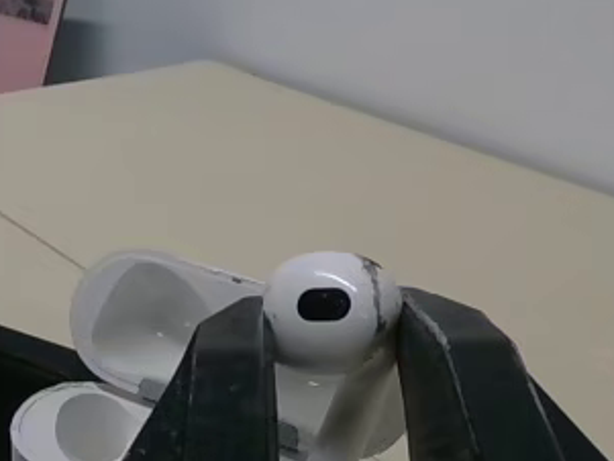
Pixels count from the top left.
the spot at pixel (370, 437) range from camera = 10.3 cm
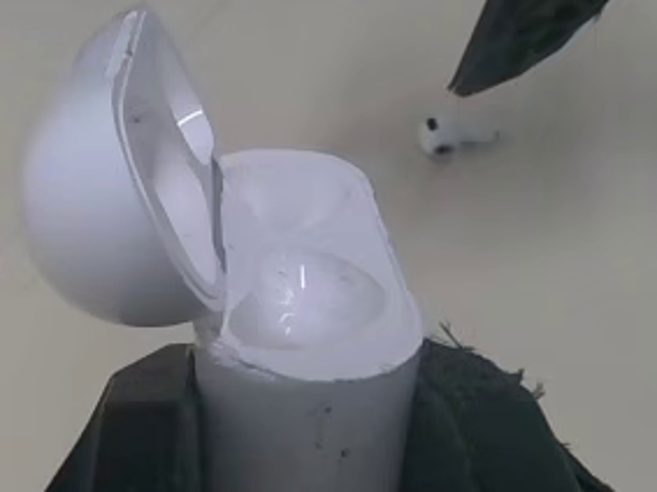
the spot at pixel (265, 179) range from camera = 9.8 cm
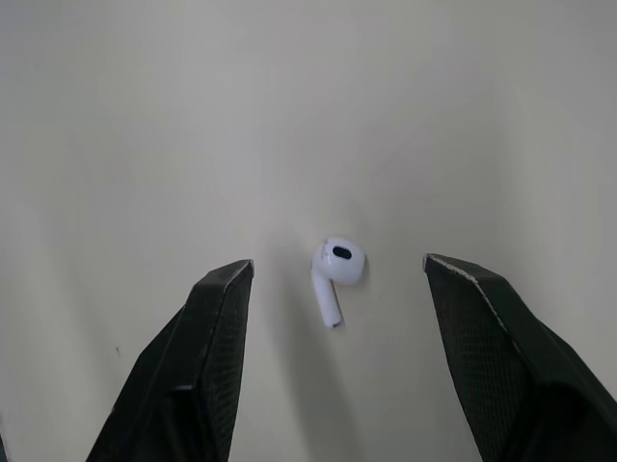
the spot at pixel (21, 448) range from camera = 14.1 cm
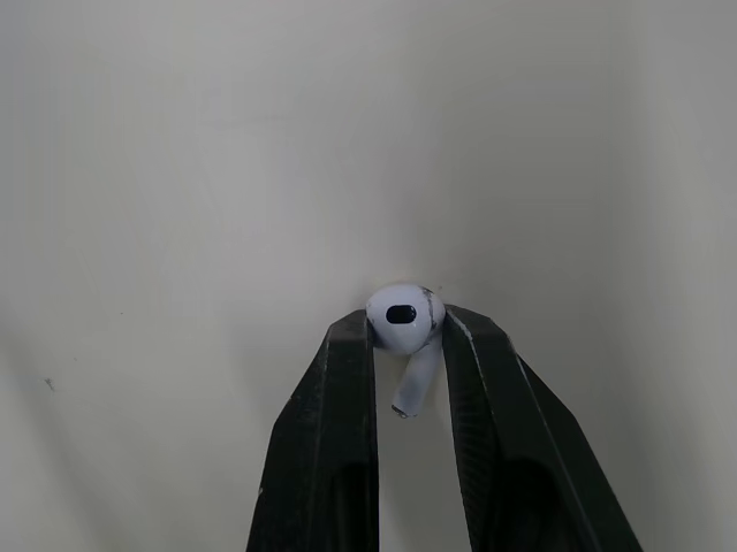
the spot at pixel (45, 368) range from camera = 10.9 cm
